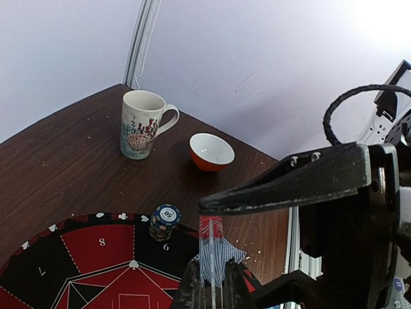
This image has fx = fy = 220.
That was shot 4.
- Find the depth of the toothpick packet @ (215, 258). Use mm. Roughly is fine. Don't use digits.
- Eighty-nine millimetres.
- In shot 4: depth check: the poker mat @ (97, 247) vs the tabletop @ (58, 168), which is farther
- The tabletop.
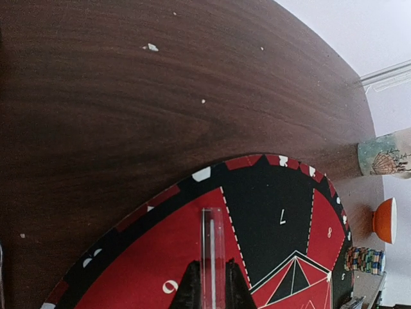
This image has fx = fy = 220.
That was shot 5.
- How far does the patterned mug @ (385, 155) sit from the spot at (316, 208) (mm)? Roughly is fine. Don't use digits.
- Two hundred forty-six millimetres.
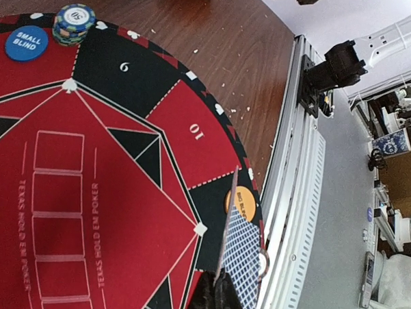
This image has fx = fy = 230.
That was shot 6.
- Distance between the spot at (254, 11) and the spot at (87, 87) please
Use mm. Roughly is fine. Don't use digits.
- Four hundred thirty-one millimetres.
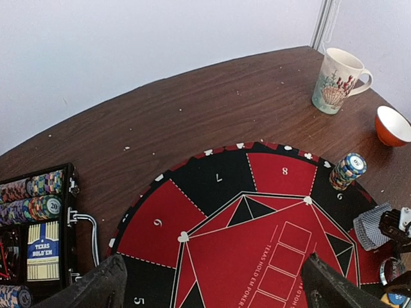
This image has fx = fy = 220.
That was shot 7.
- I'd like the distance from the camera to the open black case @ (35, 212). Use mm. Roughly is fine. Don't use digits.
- Two hundred fifty-four millimetres.
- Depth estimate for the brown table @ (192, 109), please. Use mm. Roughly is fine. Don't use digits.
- Four hundred forty-four millimetres.
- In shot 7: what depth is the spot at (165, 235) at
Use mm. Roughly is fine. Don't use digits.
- Two hundred eighty-seven millimetres.
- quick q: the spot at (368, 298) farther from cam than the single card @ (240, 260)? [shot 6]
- Yes.
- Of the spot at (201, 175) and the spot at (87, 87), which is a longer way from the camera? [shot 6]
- The spot at (201, 175).
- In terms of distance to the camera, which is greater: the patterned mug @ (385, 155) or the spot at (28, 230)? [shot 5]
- The patterned mug @ (385, 155).
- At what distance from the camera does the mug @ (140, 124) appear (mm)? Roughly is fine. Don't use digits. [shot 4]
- Four hundred fifteen millimetres.
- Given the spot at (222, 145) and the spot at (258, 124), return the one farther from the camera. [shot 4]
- The spot at (258, 124).
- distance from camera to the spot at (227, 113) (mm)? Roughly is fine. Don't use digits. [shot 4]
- Seven hundred fifty millimetres.
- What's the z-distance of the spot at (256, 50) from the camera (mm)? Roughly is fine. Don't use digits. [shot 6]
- Four hundred nine millimetres.
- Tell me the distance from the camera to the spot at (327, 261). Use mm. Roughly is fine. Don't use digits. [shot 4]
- One hundred fifteen millimetres.
